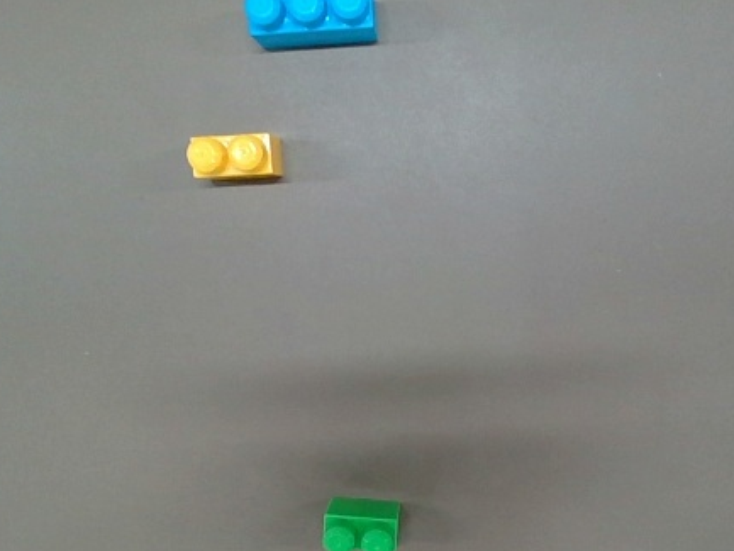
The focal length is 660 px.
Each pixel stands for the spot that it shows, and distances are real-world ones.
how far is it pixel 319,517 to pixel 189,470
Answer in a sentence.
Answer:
The segment joining pixel 319,517 and pixel 189,470 has a length of 0.125 m.
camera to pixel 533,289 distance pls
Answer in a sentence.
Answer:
The camera sees pixel 533,289 at a depth of 0.549 m.
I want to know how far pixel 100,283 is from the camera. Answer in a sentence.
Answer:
From the viewpoint of this photo, pixel 100,283 is 0.584 m away.
